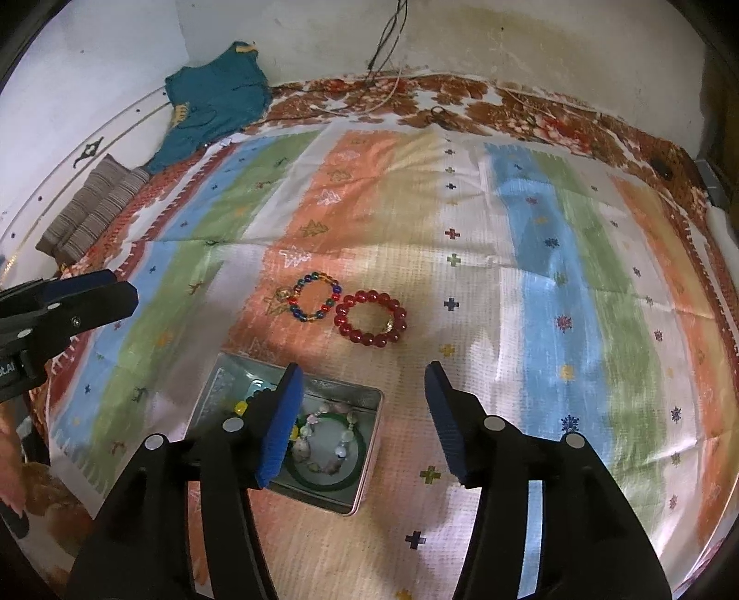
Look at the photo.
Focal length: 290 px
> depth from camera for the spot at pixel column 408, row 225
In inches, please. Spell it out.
fourteen inches
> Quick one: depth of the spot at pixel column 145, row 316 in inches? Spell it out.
twelve inches
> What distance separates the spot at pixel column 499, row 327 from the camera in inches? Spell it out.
ten inches
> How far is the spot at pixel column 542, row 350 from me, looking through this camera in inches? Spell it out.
ten inches
